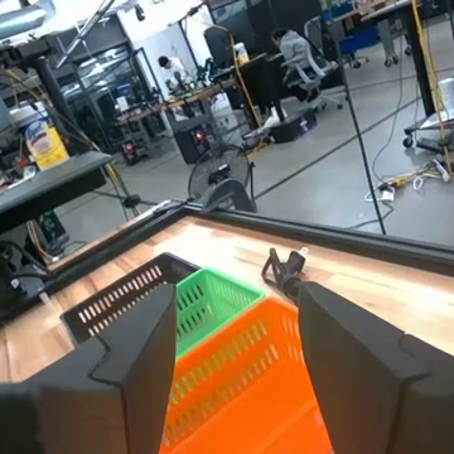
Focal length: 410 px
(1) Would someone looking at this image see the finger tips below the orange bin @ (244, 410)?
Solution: No.
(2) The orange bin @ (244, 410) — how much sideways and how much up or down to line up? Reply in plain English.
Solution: 2.2 cm right and 18.6 cm down to line up with the orange bin @ (244, 410).
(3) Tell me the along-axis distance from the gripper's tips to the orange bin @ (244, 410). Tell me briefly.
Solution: Around 15.0 cm to go.
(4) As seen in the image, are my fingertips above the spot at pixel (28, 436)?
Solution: Yes.
